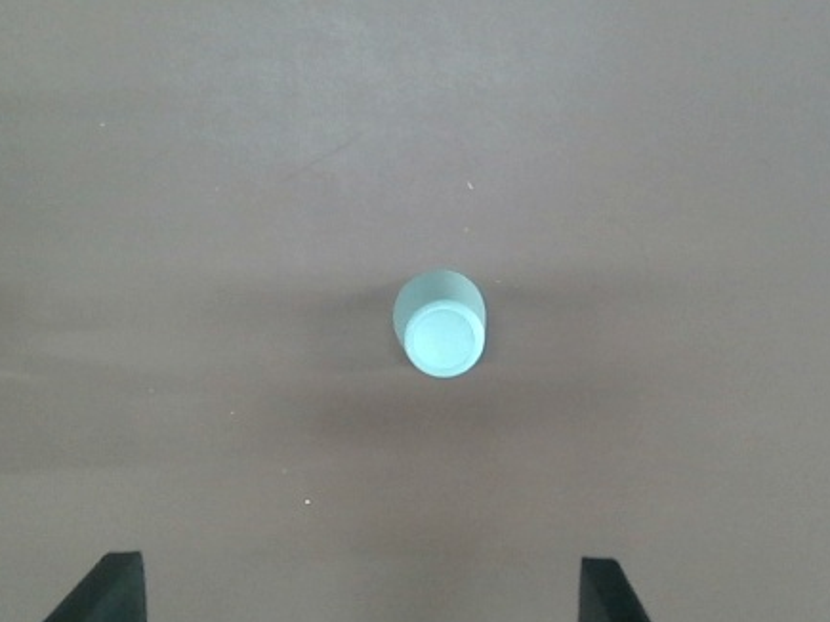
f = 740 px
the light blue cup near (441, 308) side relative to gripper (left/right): right
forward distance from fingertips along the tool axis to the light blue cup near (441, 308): 36 centimetres
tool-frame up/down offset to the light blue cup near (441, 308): 2 centimetres up
